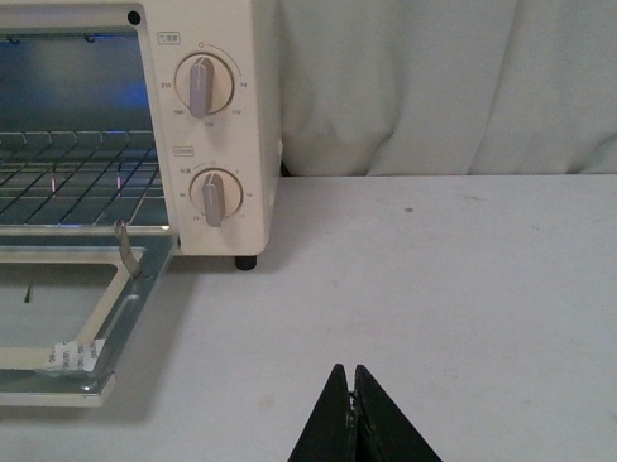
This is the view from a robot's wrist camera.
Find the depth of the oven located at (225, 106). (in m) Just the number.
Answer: 0.322
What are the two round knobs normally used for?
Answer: They are used to set the appliance's controls, such as its temperature and timer.
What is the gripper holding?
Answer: The gripper isn't holding anything.
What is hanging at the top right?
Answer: A white curtain
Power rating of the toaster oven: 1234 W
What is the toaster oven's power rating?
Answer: The toaster oven's power rating is 1234 W.
